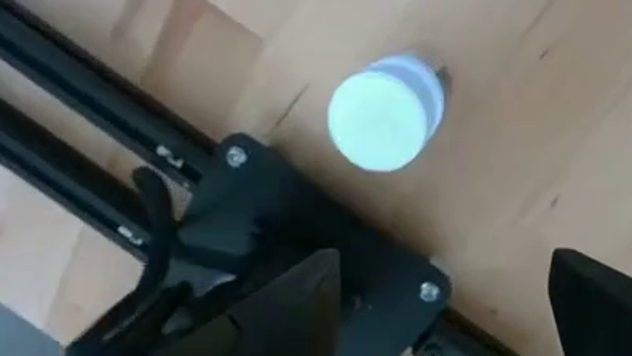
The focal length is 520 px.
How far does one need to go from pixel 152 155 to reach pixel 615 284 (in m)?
0.225

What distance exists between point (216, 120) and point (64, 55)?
76 millimetres

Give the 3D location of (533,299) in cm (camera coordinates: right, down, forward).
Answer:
(10.7, 6.0, 24.1)

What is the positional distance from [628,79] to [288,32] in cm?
14.8

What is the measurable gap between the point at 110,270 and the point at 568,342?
0.285 metres

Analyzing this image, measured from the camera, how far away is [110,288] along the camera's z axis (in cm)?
32.7

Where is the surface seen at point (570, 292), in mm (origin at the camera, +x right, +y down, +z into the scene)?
(46, 21, 88)

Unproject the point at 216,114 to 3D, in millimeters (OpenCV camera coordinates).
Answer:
(-48, -32, 267)

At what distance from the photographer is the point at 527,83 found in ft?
0.689

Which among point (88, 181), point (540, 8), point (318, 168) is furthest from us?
point (88, 181)

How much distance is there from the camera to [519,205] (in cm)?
22.8

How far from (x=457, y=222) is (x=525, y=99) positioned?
67mm

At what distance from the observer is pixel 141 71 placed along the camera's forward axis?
0.897ft

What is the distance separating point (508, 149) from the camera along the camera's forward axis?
0.222 meters

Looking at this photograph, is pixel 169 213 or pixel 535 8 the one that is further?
pixel 169 213

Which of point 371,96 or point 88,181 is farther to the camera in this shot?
point 88,181

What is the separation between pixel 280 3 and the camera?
23.7cm

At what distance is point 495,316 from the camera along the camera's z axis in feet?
0.825

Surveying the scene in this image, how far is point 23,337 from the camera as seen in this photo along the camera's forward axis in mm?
372

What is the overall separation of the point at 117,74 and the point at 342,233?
141mm

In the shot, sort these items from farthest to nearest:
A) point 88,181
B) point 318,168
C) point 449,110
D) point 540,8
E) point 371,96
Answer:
point 88,181 > point 318,168 > point 449,110 > point 540,8 > point 371,96

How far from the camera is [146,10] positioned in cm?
26.1

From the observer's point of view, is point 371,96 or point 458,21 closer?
point 371,96
